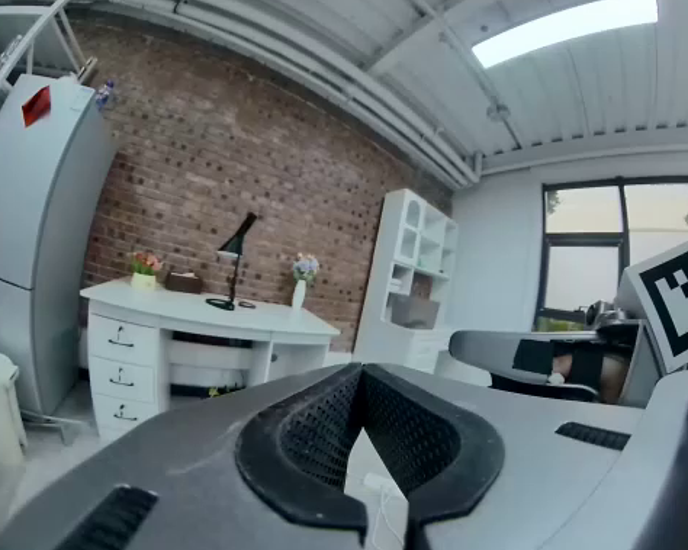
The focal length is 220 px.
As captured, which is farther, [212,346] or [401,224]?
[401,224]

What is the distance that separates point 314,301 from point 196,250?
0.92 meters

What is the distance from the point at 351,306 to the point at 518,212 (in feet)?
7.02

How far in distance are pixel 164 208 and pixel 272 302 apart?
937 mm

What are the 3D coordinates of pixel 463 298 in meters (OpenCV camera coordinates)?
(1.418, 0.293, 2.403)

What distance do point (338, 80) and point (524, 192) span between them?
7.508ft

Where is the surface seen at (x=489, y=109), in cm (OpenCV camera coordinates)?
(111.8, -126.5, 121.4)

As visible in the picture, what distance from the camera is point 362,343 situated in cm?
185.5

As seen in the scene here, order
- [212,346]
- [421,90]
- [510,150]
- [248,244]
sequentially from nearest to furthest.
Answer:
[212,346] < [248,244] < [421,90] < [510,150]

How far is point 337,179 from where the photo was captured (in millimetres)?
1719

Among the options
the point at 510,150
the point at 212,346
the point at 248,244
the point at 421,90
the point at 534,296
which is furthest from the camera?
the point at 510,150

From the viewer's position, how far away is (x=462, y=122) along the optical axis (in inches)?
72.02

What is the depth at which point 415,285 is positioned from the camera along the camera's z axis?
2.32m

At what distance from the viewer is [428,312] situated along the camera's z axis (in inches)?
63.71

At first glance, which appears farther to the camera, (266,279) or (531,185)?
(531,185)

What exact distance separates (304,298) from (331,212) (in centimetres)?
71.8

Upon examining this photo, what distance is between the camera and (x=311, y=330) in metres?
1.08

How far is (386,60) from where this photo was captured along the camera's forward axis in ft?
3.88

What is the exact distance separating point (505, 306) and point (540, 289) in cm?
46.1

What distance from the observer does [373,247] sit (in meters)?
2.01

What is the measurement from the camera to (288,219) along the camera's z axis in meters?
1.54

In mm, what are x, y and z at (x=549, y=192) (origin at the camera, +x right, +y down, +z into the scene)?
(2431, -946, 1881)

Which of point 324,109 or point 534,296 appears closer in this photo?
point 324,109
